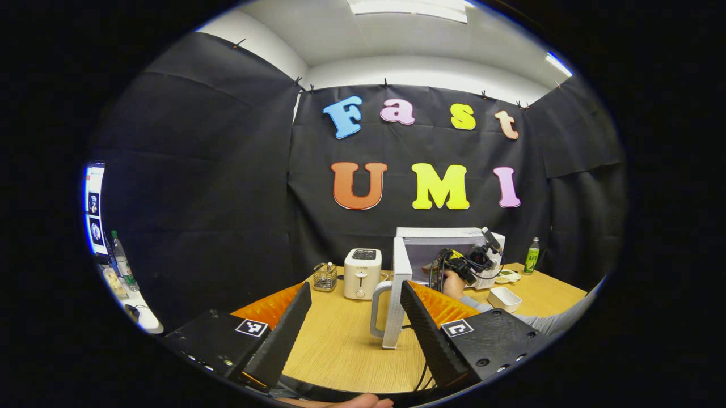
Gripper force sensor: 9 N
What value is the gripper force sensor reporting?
The gripper force sensor is reporting 9 N.
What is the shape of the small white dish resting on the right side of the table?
The small white dish is rectangular.
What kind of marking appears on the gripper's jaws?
Black and white square markers
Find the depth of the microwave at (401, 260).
334 mm
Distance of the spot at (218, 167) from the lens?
584 mm
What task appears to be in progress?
Opening or closing a microwave door
